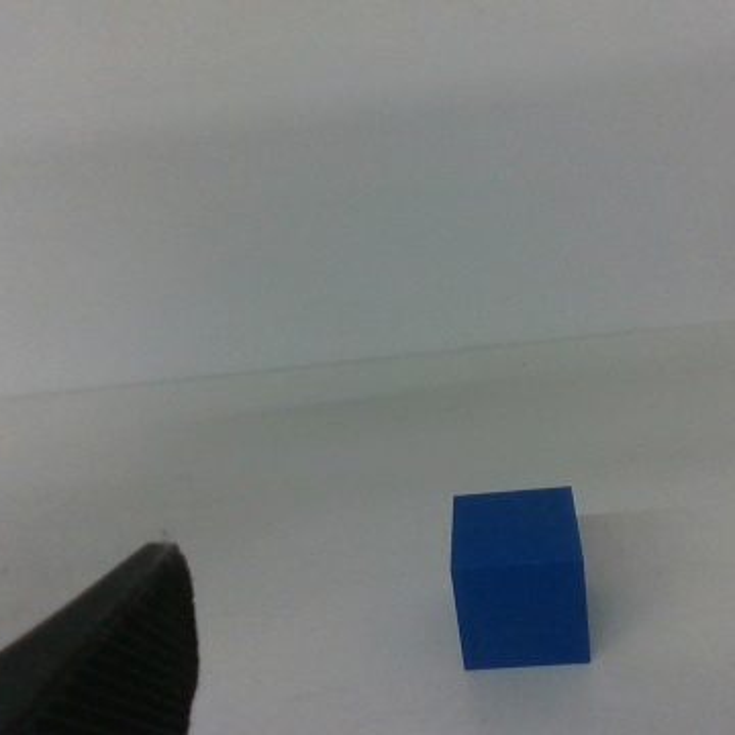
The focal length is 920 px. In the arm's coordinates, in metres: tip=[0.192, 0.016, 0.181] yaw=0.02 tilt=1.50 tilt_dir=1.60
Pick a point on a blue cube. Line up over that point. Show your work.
Blue cube: pixel (517, 578)
Where the gripper would land: below the image
Error right in the image ≈ 0.015 m
Error up in the image ≈ 0.184 m
Image right, in the arm's axes = (cos(yaw), sin(yaw)) = (cos(0.02), sin(0.02)) = (1.000, 0.020)
Image up, in the arm's axes = (-sin(yaw), cos(yaw)) = (-0.020, 1.000)
Move = error right × image right + error up × image up = 0.015 × (1.000, 0.020) + 0.184 × (-0.020, 1.000) = (0.011, 0.184) m
Target = tip + move = (0.192, 0.016) + (0.011, 0.184) = (0.203, 0.200) m
Length of the move = √(0.011² + 0.184²) = 0.184 m
Lined up to begin with (within 0.02 m)? 0.184 ≥ 0.02, so no
